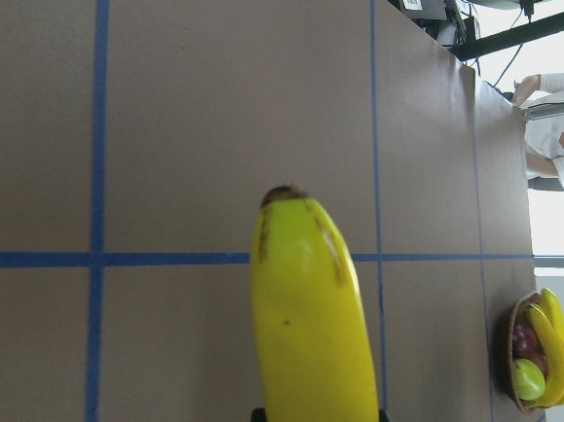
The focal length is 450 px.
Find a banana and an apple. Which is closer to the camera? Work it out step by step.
Banana: pixel (313, 348), depth ≈ 14.1 cm
Apple: pixel (529, 382), depth ≈ 86.7 cm
Comparison: 14.1 < 86.7
Closer to the camera: banana
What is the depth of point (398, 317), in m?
0.634
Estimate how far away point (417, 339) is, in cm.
66.9
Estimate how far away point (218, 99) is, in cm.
42.2
